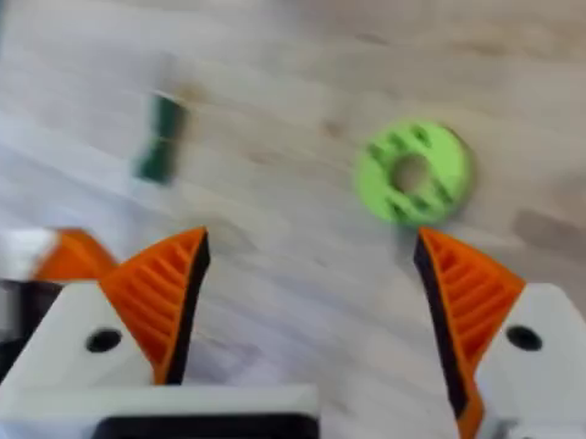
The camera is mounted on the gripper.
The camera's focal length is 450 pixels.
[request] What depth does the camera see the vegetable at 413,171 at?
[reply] 36.0 centimetres
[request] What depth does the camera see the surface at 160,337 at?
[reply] 12.5 centimetres
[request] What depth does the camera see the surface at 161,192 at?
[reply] 52.0 centimetres
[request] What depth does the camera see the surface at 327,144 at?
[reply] 40.3 centimetres
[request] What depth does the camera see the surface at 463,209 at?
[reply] 34.6 centimetres
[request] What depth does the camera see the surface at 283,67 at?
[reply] 42.2 centimetres
